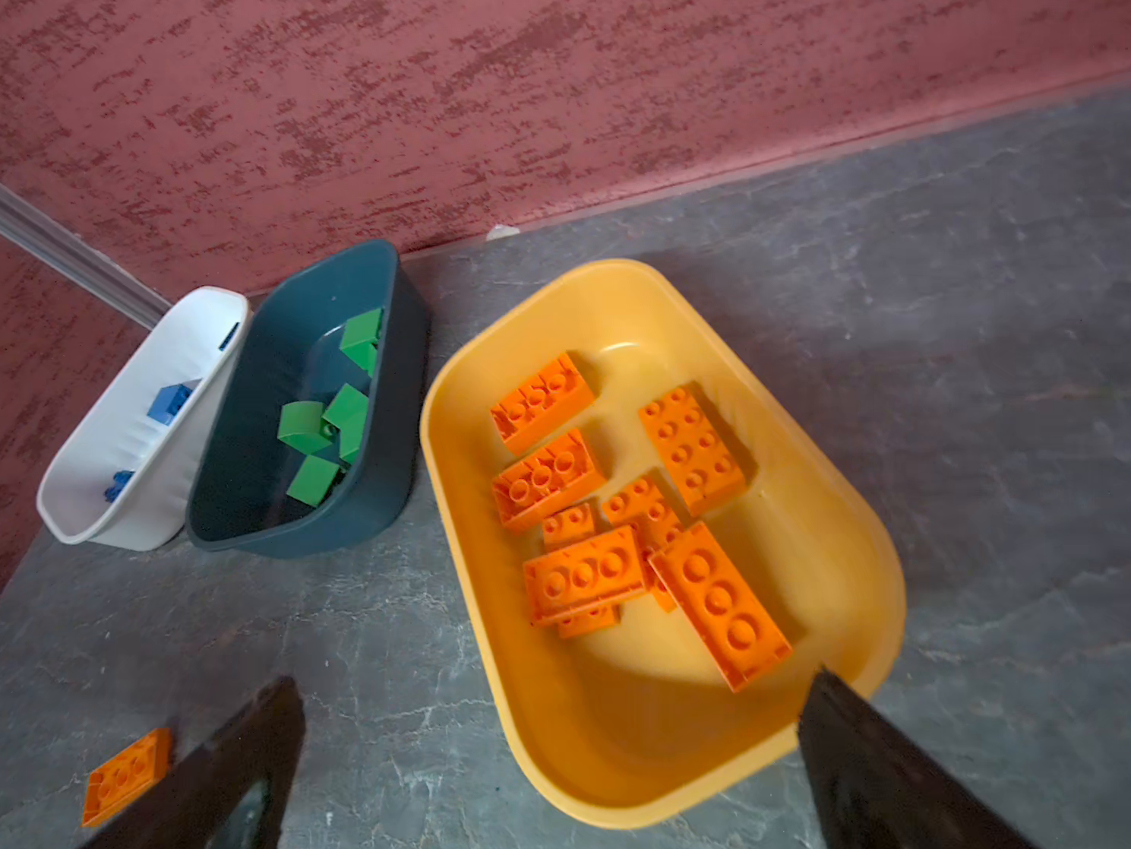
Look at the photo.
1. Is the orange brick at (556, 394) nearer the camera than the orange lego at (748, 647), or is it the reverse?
the orange lego
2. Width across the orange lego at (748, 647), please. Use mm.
31 millimetres
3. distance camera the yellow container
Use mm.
243 millimetres
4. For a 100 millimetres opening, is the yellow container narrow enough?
no
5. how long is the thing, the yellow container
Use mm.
246 millimetres
